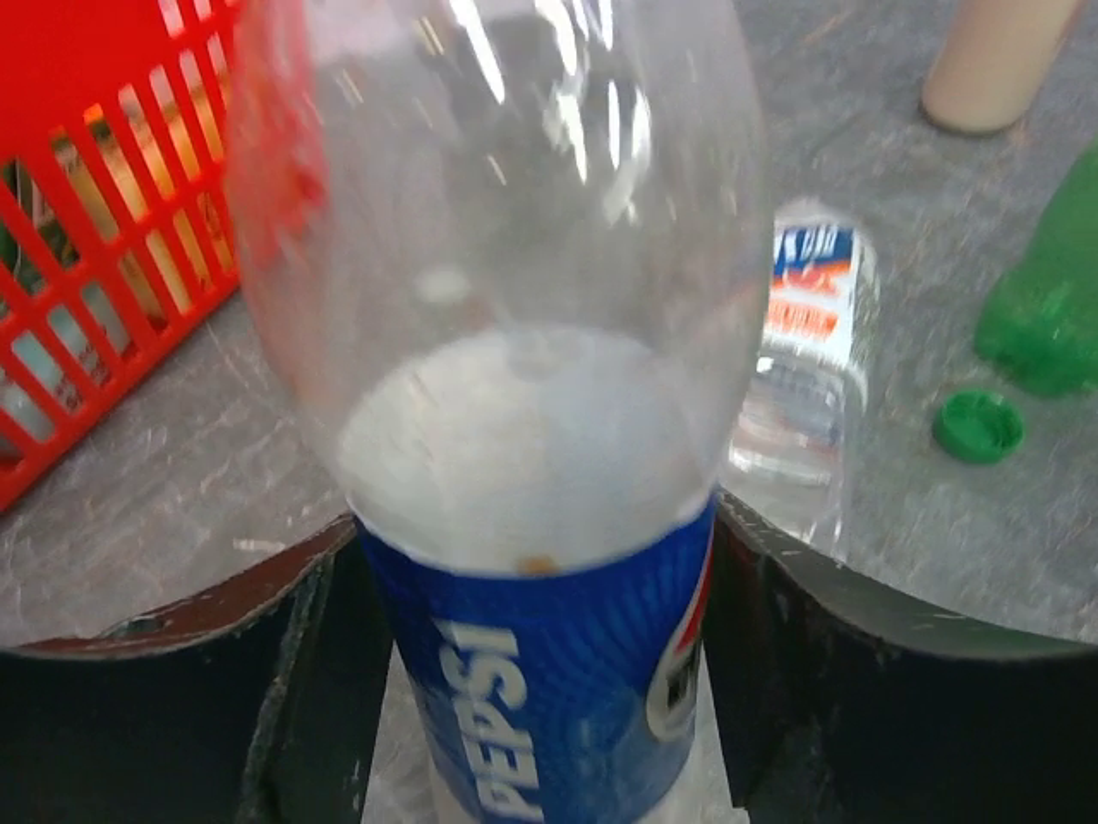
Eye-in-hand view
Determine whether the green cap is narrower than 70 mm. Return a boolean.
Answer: true
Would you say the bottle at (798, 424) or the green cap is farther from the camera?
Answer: Farther: the green cap
